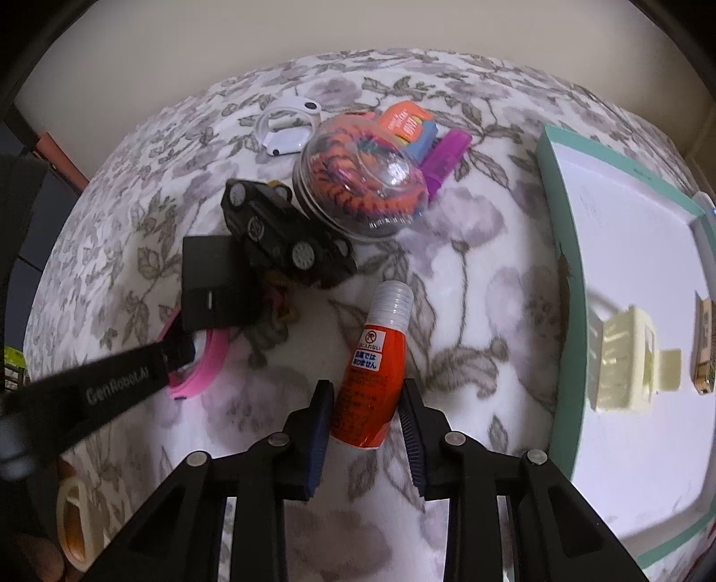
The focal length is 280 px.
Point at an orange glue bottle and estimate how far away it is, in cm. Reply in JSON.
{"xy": [369, 392], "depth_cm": 10.8}
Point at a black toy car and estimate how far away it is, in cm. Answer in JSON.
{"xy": [279, 239], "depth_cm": 10.2}
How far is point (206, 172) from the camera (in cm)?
21.5
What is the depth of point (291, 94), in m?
0.241
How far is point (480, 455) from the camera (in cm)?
6.8
